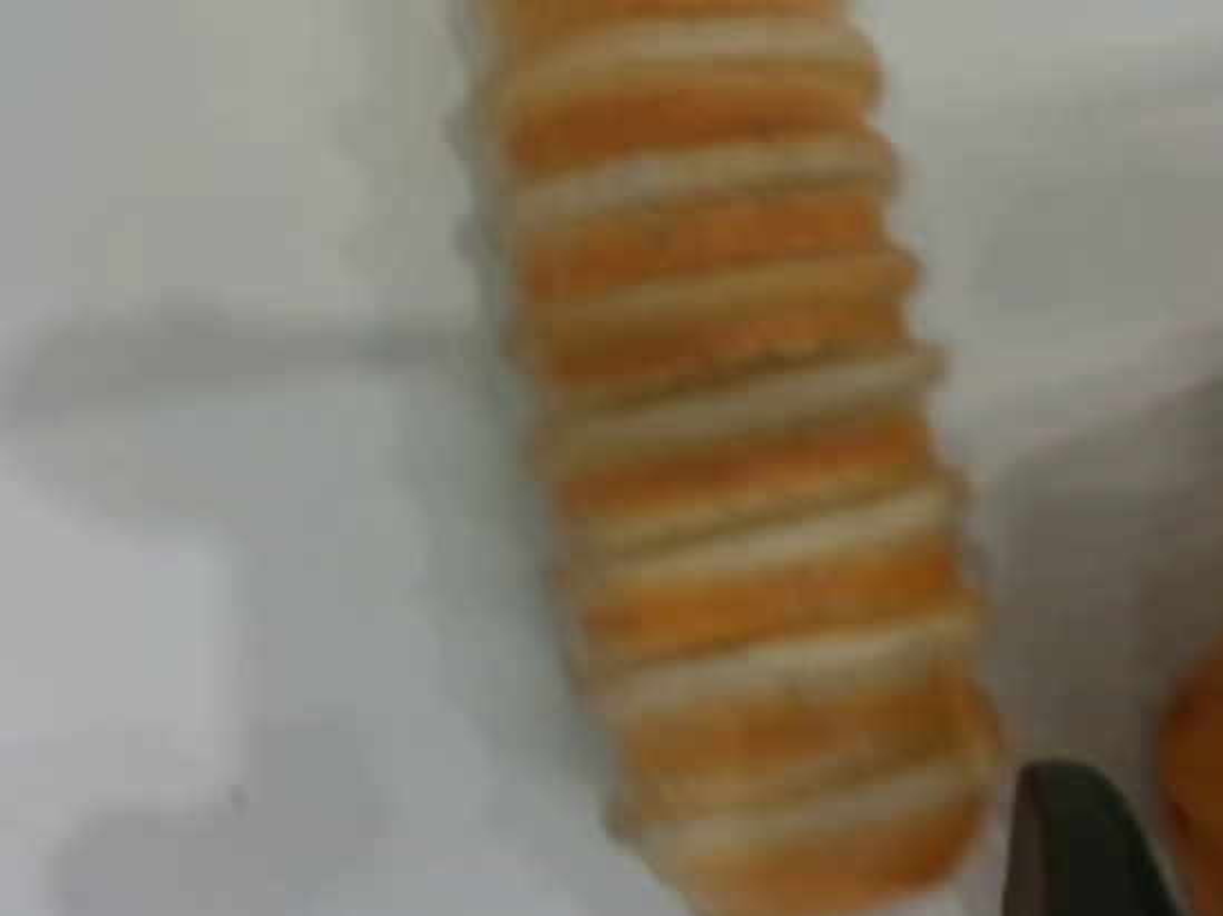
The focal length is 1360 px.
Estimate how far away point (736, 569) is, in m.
0.19
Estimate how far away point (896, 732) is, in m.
0.19
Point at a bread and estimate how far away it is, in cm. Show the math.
Location: (780, 618)
Endpoints: (546, 482), (923, 418)
Span in the image = √((923 − 546)² + (482 − 418)²) = 382 px
Real span ≈ 5.6 cm
Depth = focal length × real span / span in the image = 1360 × 5.6 / 382 = 19.9 cm
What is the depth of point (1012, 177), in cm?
24.2
